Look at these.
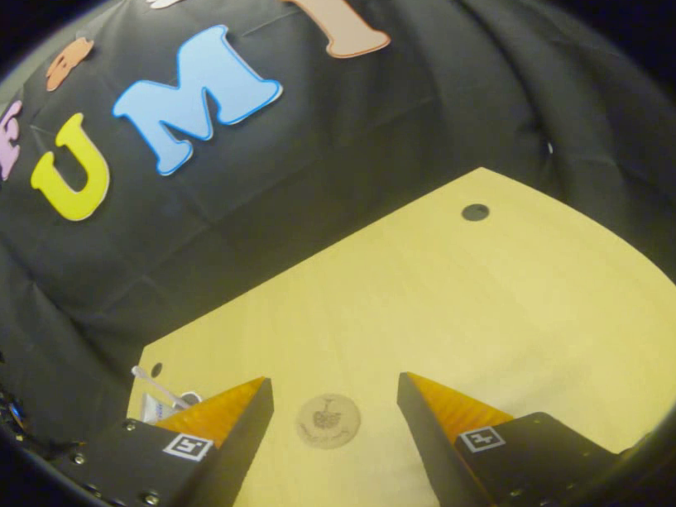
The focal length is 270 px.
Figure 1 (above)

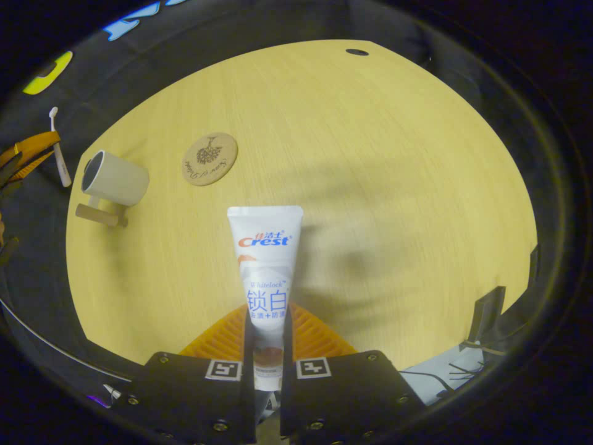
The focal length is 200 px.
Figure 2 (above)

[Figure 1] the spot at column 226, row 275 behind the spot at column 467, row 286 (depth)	36.3 cm
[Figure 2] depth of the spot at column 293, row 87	28.0 cm
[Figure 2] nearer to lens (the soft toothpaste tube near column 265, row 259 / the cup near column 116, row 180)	the soft toothpaste tube
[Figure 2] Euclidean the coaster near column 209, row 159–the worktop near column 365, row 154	21.6 cm
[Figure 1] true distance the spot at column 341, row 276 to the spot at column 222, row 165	41.0 cm
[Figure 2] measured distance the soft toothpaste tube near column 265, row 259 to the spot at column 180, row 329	23.1 cm
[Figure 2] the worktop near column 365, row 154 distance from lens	22.7 cm
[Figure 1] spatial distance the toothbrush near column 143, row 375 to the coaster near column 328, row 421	28.3 cm
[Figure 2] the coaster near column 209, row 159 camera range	25.8 cm
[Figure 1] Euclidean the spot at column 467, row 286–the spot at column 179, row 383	66.7 cm
